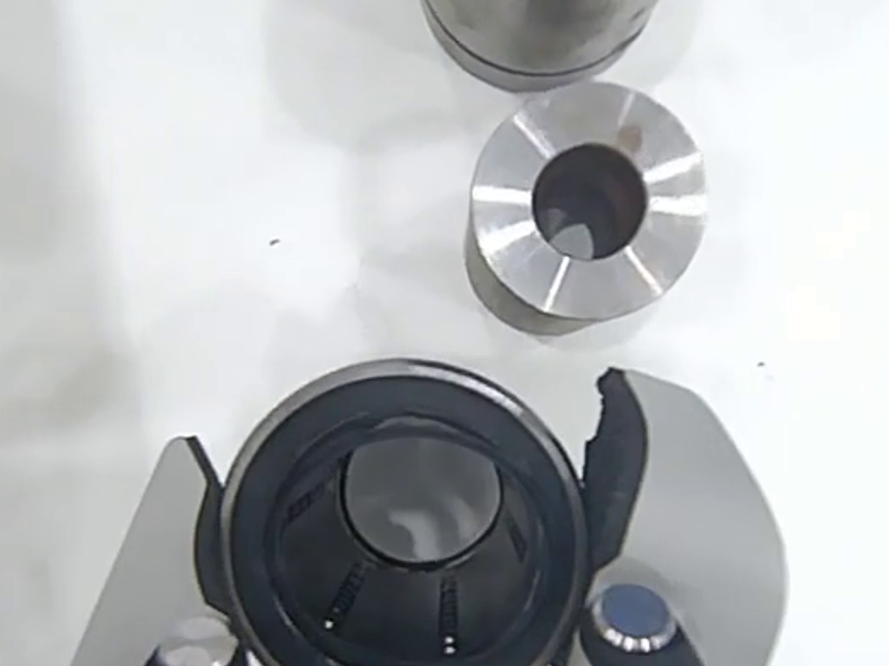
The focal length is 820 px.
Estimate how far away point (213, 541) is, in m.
0.103
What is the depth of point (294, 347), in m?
0.184
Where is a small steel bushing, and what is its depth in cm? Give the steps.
Location: (585, 211)
Opposite edges: (469, 223), (704, 183)
Size in the image = √((704 - 469)² + (223 - 183)²) = 238 px
Real size ≈ 3.8 cm
Depth = focal length · real size / size in the image = 820 · 3.8 / 238 = 13.1 cm
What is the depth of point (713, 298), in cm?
17.8
